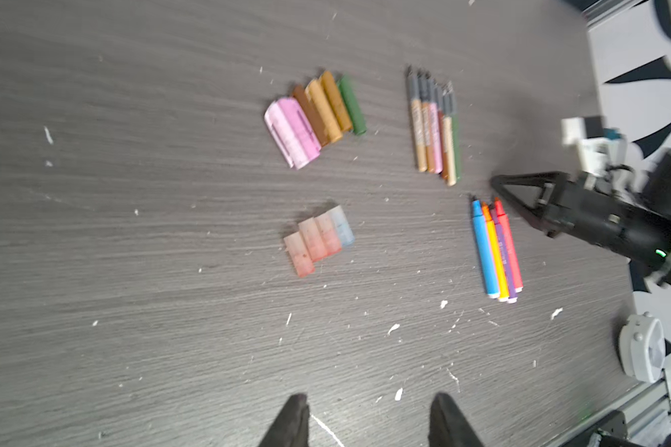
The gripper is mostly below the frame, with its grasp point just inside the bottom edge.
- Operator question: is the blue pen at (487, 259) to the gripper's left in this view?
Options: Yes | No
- No
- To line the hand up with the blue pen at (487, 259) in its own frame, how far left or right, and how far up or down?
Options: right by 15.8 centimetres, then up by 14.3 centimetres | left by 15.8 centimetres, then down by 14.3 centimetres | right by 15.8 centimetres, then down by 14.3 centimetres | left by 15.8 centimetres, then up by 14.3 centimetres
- right by 15.8 centimetres, then down by 14.3 centimetres
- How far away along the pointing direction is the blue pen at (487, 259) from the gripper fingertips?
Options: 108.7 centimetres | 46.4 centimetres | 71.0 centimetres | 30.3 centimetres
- 30.3 centimetres
